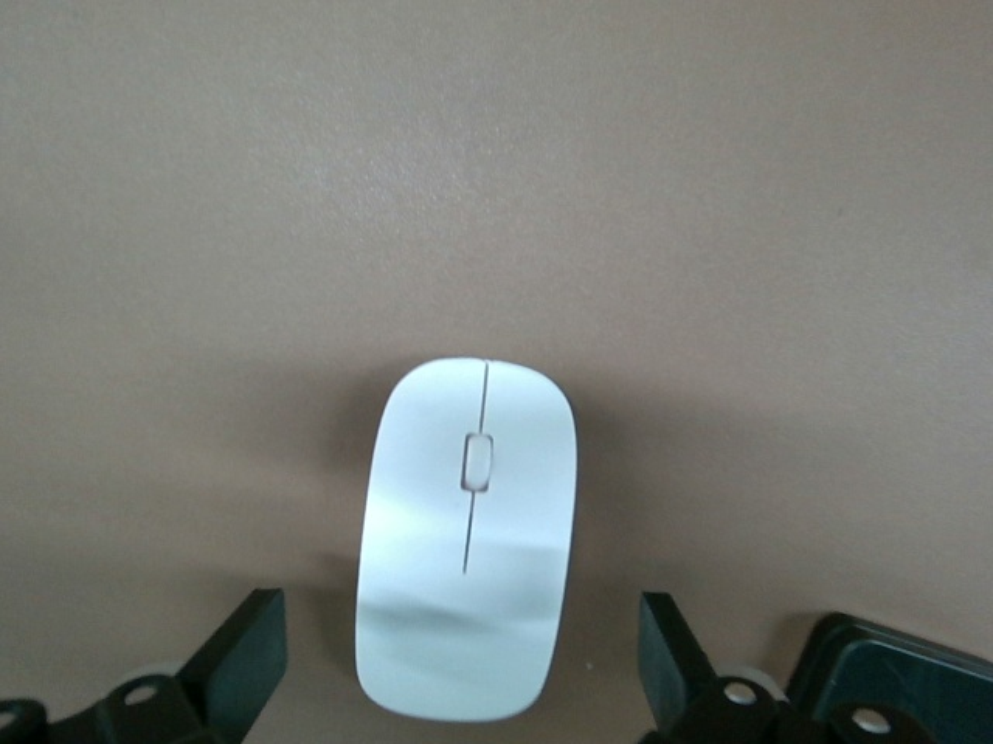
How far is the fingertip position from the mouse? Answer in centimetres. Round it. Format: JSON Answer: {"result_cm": 3}
